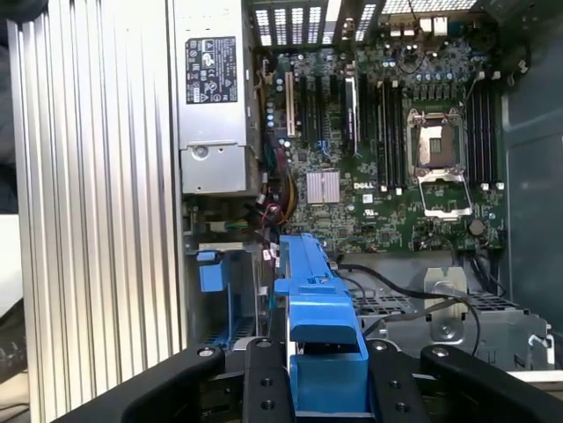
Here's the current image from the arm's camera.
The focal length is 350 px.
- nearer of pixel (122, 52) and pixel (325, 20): pixel (325, 20)
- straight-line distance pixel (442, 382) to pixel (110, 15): 609 mm
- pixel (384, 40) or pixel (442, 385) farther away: pixel (384, 40)
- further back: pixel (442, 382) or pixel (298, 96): pixel (298, 96)
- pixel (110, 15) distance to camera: 506 mm
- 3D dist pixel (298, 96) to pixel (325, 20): 100 mm
